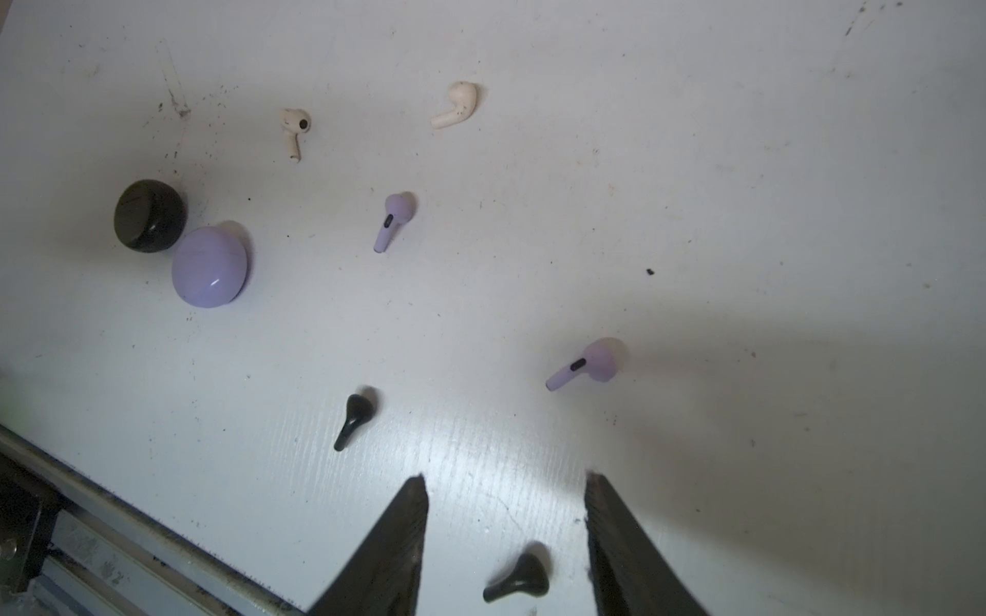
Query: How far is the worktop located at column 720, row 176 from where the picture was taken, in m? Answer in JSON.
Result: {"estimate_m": 0.159}
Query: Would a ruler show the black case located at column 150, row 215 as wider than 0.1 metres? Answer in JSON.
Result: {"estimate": false}
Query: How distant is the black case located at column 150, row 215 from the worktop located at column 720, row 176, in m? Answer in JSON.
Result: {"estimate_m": 0.357}
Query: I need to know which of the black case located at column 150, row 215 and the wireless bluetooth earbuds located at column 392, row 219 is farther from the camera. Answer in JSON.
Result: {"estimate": "black case"}
